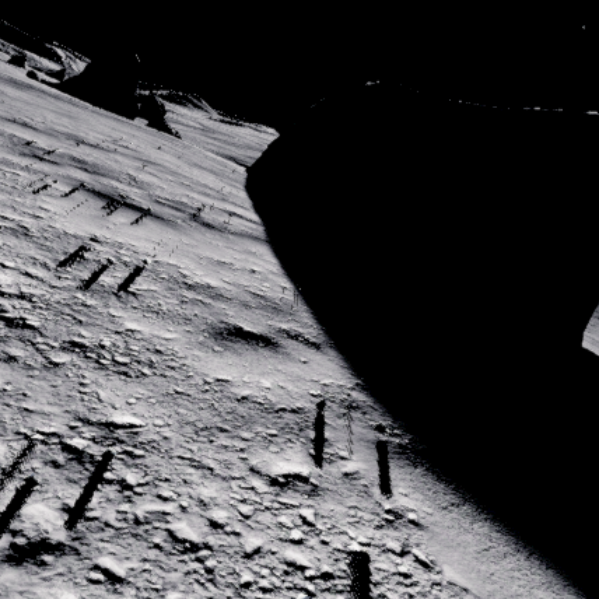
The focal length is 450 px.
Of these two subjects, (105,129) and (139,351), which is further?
(105,129)

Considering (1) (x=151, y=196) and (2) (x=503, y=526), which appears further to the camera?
(1) (x=151, y=196)

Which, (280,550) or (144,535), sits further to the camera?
(280,550)

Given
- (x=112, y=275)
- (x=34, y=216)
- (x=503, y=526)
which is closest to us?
(x=503, y=526)

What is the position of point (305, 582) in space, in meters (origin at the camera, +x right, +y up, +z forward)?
(0.02, -0.71, 1.06)

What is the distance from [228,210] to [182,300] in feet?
13.1

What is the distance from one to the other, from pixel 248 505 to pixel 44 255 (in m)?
1.95

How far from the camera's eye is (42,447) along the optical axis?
121 cm

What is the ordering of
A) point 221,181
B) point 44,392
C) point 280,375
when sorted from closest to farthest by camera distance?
point 44,392 → point 280,375 → point 221,181

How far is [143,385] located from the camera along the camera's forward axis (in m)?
1.67

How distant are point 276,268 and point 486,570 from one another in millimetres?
3297

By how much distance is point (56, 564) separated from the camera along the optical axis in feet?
2.96

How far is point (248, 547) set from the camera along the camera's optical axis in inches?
43.7

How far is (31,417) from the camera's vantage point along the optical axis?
4.28 feet

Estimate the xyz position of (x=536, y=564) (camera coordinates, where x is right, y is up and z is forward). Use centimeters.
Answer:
(83, -92, 146)

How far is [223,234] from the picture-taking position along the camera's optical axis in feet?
16.2

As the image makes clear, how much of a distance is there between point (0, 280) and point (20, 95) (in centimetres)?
1211

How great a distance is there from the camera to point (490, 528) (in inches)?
61.8

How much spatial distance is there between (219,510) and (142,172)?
638cm

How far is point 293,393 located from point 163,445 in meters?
0.75

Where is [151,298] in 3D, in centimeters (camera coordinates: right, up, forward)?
(-81, -1, 249)

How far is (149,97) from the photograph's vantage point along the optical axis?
79281 mm

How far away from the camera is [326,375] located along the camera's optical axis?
2353 mm
